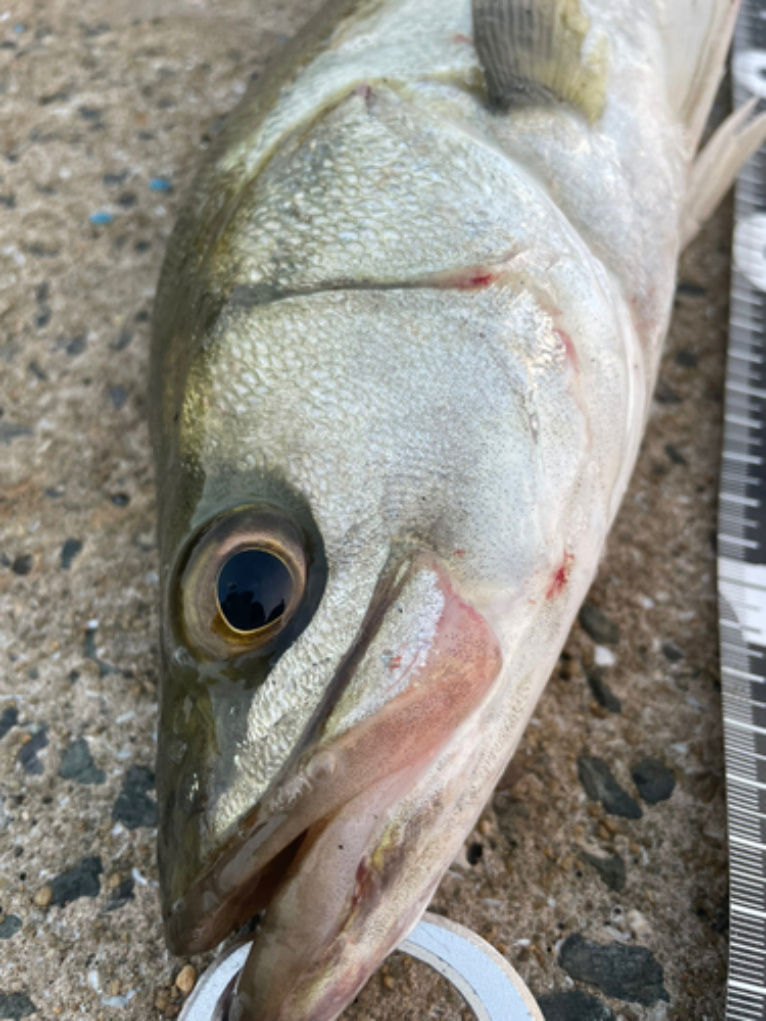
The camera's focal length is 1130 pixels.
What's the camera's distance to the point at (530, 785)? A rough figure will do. The point at (530, 785) sits about 0.22 m away.
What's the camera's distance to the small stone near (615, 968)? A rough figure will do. The small stone near (615, 968) sits about 0.20 m away.
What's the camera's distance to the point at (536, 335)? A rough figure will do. The point at (536, 335) sits about 0.18 m away.
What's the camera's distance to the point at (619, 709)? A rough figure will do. The point at (619, 709) sits about 0.23 m away.
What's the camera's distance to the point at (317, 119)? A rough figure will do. The point at (317, 119) sits about 0.20 m away.
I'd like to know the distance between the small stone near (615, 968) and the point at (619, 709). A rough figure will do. About 0.05 m apart.
